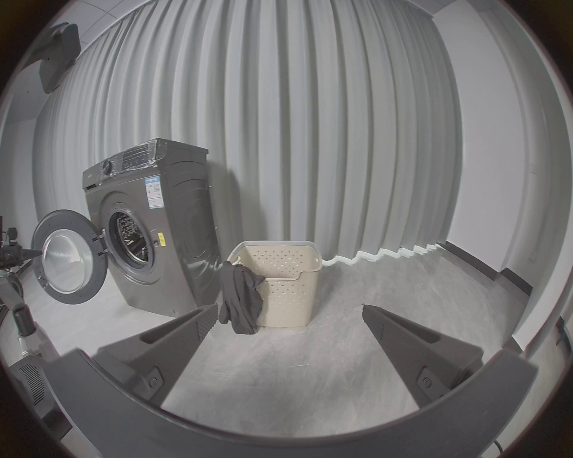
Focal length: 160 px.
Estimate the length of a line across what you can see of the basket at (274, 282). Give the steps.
Actual span ~ 42.9 cm
Endpoints: (273, 327), (275, 241)
Span in pixels = sqrt((275 - 273)**2 + (327 - 241)**2) = 86 px
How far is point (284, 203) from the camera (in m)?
1.05
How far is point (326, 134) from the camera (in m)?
0.91
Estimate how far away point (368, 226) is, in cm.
117.9
